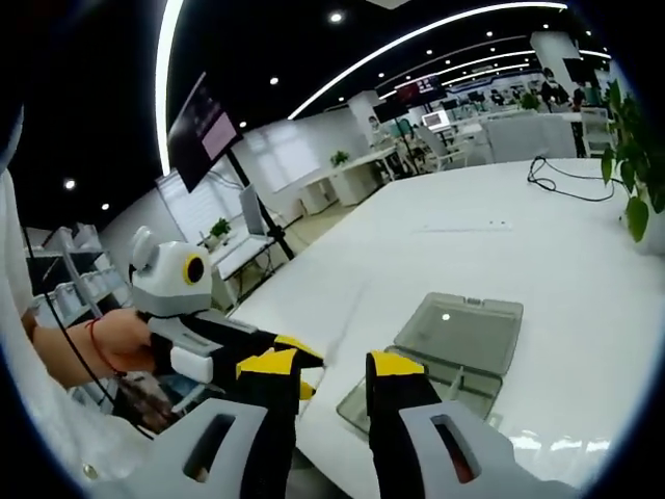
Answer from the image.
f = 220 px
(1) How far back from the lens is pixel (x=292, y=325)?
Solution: 0.490 m.
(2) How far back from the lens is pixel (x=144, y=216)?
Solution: 3.592 m.
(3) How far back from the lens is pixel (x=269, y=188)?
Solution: 4.967 m.
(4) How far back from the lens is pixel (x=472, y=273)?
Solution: 0.354 m.
